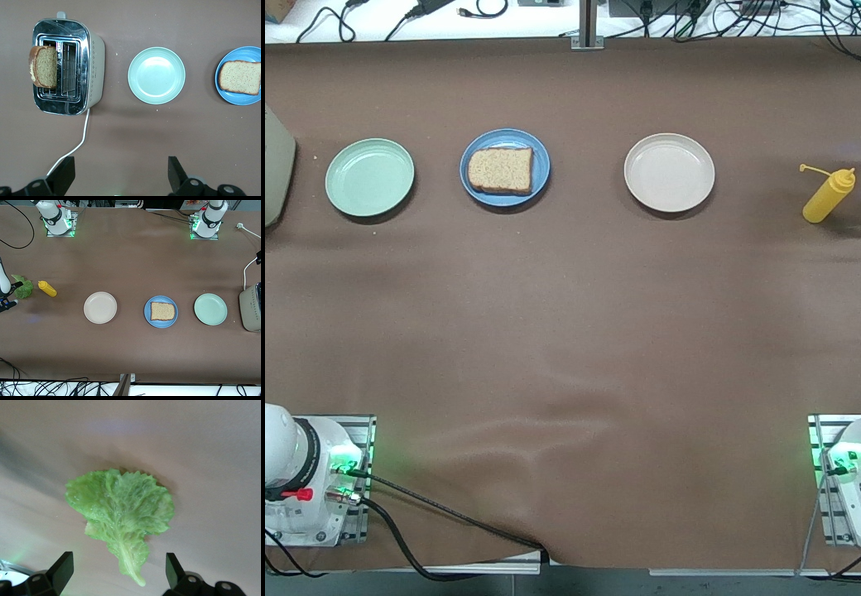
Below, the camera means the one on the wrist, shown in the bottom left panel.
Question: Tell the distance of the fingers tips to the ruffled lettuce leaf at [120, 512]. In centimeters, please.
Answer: 4.7 cm

